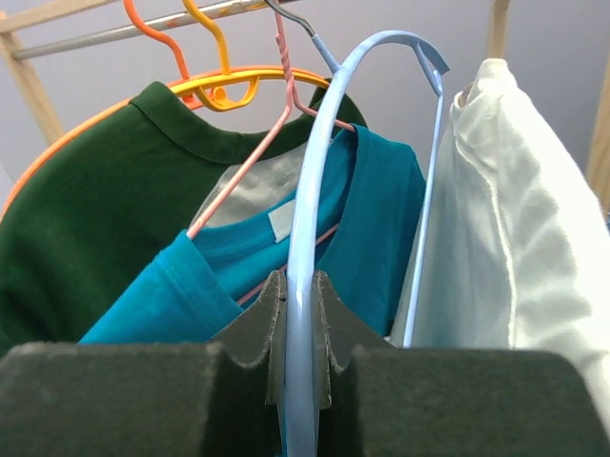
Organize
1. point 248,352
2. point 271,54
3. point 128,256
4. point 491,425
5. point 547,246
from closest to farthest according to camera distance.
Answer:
point 491,425 < point 248,352 < point 547,246 < point 128,256 < point 271,54

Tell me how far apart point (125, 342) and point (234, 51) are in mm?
506

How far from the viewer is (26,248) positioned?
19.8 cm

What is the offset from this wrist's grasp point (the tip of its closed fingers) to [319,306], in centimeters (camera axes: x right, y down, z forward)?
(0.5, 0.1, -4.5)

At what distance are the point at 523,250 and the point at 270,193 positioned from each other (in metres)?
0.239

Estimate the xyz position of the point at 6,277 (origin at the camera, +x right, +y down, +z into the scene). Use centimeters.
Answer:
(-15.9, 2.4, 19.7)

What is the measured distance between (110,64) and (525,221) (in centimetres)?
64.0

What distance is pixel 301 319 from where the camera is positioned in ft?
0.384

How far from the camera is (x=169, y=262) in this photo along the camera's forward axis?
0.189m

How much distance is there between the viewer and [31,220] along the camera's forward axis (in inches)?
7.81

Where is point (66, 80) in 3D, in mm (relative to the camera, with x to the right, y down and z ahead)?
(-389, -248, 602)

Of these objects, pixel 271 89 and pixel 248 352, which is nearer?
pixel 248 352

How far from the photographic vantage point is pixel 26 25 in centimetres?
40.3

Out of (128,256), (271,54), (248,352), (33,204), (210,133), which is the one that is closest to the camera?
(248,352)

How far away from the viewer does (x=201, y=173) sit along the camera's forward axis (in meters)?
0.278

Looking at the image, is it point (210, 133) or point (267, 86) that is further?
point (267, 86)

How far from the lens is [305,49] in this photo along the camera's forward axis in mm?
545

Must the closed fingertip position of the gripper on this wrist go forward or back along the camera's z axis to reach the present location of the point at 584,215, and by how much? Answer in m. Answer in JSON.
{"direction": "back", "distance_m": 0.054}

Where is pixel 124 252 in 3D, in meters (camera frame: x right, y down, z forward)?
(-0.119, 0.013, 0.244)

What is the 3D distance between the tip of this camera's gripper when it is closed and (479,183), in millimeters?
98

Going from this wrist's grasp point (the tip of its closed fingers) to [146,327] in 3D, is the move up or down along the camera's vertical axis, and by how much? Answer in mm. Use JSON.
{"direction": "down", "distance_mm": 27}

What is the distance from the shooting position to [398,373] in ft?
0.107

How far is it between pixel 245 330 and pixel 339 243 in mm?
244

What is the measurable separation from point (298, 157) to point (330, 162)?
5.5 centimetres

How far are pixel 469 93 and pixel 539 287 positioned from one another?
128 mm

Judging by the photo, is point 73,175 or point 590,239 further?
point 73,175

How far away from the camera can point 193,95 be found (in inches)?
10.78
